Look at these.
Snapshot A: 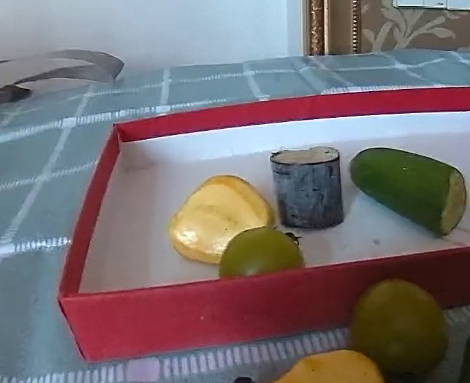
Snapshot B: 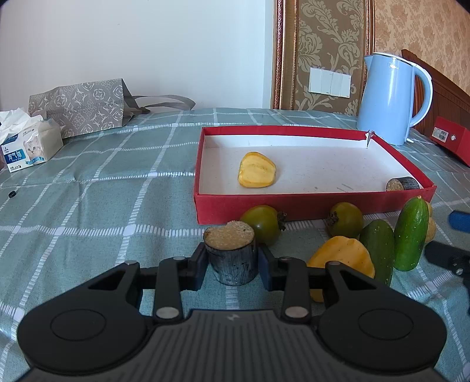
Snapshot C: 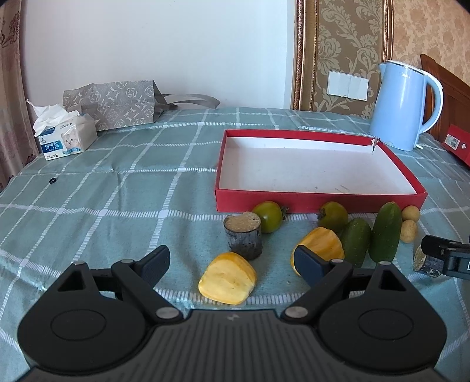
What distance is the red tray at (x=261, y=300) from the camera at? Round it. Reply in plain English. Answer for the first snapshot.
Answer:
About 18 cm.
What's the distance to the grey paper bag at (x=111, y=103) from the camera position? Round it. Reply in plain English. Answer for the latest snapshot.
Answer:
I'd say 49 cm.
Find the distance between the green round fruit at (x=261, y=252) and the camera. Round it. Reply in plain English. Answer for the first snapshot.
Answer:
The camera is 19 cm from the green round fruit at (x=261, y=252).
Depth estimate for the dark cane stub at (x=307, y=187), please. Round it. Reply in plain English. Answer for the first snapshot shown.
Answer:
Roughly 25 cm.
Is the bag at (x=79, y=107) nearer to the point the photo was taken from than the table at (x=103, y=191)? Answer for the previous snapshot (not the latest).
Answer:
No
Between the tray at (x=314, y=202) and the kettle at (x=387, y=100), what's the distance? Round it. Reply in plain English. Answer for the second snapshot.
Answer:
It comes to 46 cm.
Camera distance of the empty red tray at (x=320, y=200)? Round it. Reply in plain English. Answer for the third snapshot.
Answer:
Approximately 24 cm.
